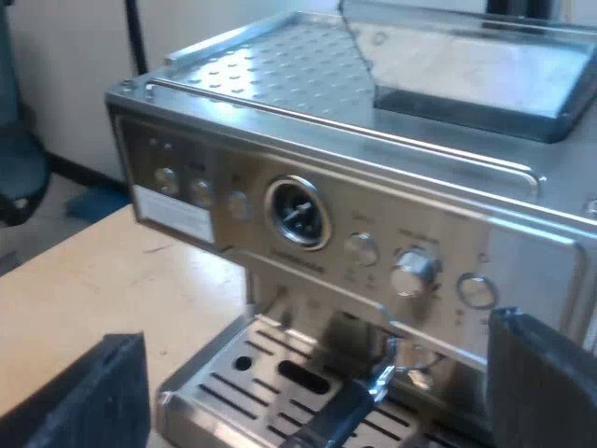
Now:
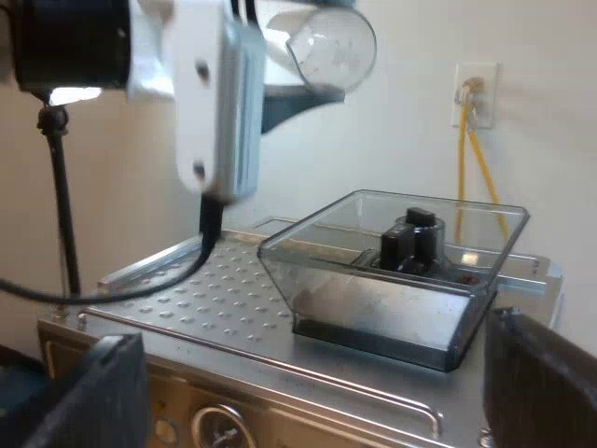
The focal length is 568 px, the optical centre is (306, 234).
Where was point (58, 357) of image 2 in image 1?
[129, 131]
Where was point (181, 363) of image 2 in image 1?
[252, 132]
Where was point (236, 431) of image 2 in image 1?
[309, 205]
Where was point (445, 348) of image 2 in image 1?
[553, 115]
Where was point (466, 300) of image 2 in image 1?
[591, 51]
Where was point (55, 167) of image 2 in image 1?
out of view
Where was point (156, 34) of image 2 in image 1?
out of view
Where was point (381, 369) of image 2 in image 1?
[474, 140]
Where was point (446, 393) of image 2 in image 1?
[550, 163]
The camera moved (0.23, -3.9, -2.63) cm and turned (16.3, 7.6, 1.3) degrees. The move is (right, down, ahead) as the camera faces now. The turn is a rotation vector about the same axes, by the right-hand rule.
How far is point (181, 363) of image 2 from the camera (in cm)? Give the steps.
Same point in image 1: (252, 132)
Lens distortion: small
With the camera's turn undone = (252, 132) rotated by (-16.3, -7.6, -1.3) degrees = (174, 297)
Disparity in y = 297 - 363 = -66 px
Pixels from centre = 297 - 234 = 63 px
Depth = (focal length · move down - pixels from centre · move ahead) / disparity = (568 · (-3.9) - 63 · (-2.63)) / (-66) = (-2215.2 - (-165.69)) / (-66) = -2049.51 / (-66) = 31.1 cm
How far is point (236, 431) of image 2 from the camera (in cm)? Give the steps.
Same point in image 1: (309, 205)
Lens distortion: small
With the camera's turn undone = (309, 205) rotated by (-16.3, -7.6, -1.3) degrees = (233, 371)
Disparity in y = 371 - 431 = -60 px
Pixels from centre = 371 - 234 = 137 px
Depth = (focal length · move down - pixels from centre · move ahead) / disparity = (568 · (-3.9) - 137 · (-2.63)) / (-60) = (-2215.2 - (-360.31)) / (-60) = -1854.89 / (-60) = 30.9 cm
